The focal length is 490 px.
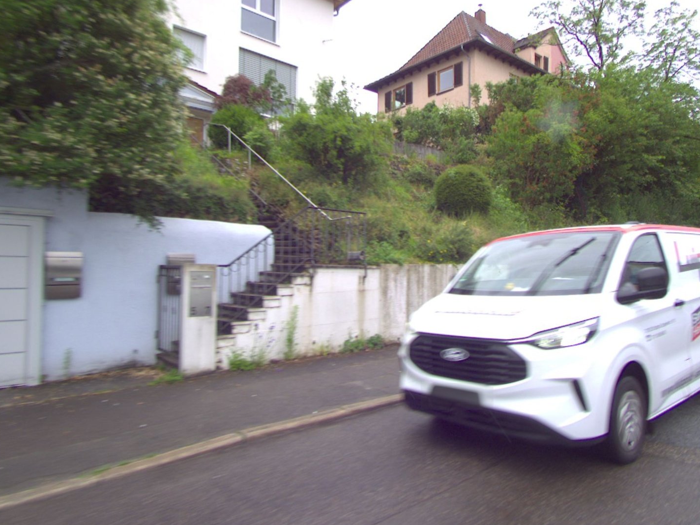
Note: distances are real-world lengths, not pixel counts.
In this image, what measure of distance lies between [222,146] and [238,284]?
6.65m

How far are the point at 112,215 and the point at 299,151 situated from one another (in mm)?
7198

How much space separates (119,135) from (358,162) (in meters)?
5.64

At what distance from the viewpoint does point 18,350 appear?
6.26 metres

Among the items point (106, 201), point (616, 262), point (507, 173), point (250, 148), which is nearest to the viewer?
point (616, 262)

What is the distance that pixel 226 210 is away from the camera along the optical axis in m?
8.57

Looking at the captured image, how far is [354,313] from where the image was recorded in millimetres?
8438

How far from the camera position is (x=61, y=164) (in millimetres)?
5514

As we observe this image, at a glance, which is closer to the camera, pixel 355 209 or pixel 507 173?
pixel 355 209

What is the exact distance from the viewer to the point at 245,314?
7301 mm

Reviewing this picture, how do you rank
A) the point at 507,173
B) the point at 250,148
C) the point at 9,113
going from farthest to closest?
the point at 507,173 > the point at 250,148 > the point at 9,113

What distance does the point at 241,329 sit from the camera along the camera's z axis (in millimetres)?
7099

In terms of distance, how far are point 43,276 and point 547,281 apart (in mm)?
6234

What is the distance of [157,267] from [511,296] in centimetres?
535

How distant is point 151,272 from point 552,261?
5685mm

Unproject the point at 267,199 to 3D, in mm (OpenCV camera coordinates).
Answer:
(-1842, -1352, 10927)

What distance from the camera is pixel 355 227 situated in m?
9.53

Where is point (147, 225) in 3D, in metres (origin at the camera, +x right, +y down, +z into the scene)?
(-3.05, -0.54, 7.38)

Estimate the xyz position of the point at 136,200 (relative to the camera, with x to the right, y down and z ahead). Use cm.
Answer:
(-327, -91, 746)

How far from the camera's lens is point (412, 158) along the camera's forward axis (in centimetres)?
1532

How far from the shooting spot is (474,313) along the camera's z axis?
14.2 ft

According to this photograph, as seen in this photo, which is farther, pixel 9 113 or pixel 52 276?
pixel 52 276

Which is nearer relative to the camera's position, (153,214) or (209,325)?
(209,325)
